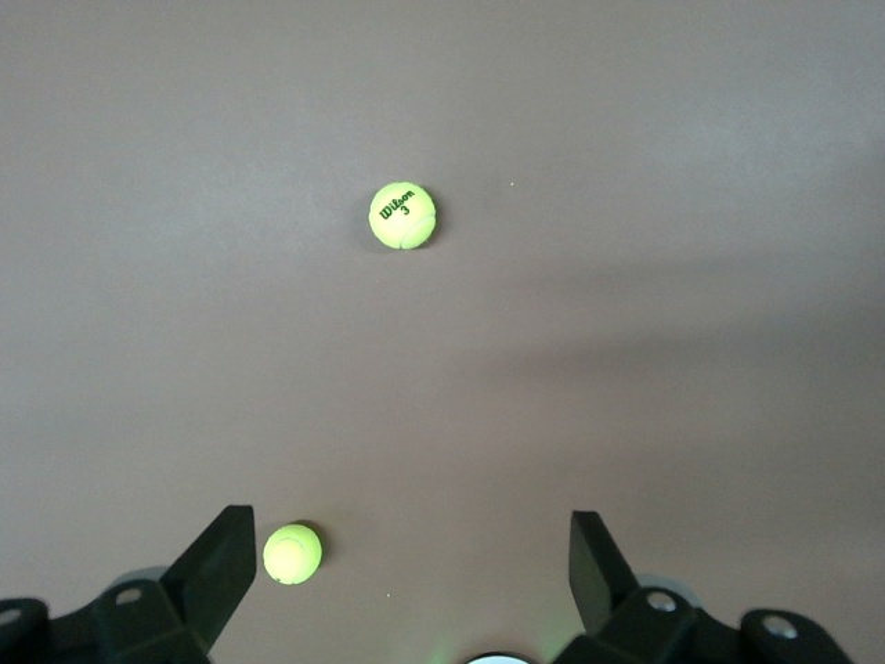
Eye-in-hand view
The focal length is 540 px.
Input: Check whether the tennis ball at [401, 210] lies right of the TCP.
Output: no
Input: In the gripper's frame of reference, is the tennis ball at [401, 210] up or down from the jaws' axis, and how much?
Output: 15.5 cm up
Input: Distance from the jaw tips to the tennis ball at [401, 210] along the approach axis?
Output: 38.4 cm
